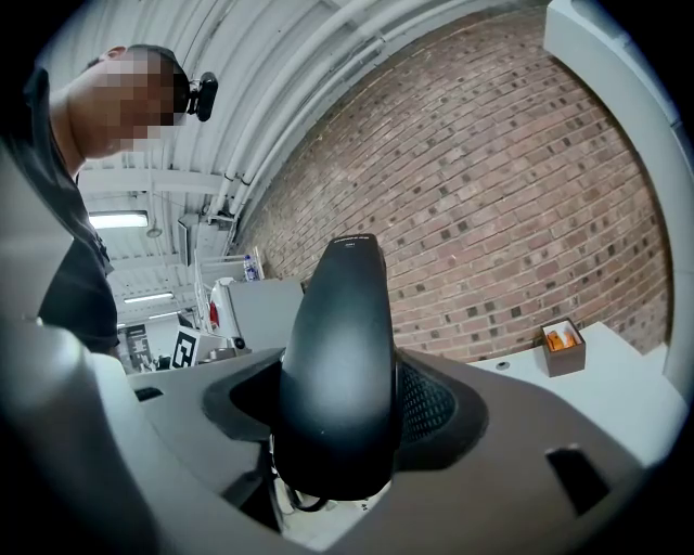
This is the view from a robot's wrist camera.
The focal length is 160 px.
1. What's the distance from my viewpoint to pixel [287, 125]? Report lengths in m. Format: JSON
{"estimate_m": 0.952}
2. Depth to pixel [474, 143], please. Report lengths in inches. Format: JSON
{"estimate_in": 19.1}
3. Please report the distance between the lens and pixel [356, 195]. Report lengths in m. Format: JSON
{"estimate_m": 0.892}
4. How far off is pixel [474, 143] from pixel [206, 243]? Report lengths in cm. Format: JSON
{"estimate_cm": 298.5}
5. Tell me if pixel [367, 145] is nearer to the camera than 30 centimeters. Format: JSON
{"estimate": false}
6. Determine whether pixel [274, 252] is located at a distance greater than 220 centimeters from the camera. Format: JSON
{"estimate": false}
